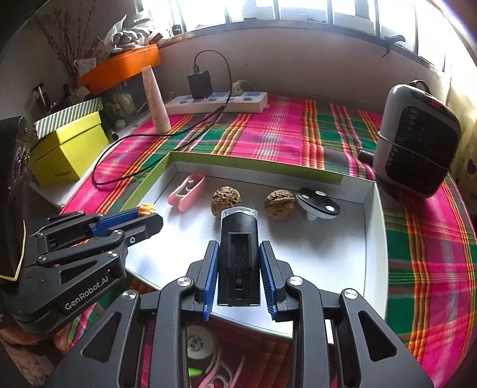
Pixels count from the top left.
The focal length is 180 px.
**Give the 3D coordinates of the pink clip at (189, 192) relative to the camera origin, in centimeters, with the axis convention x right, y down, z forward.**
-5.0, -0.9, 18.9

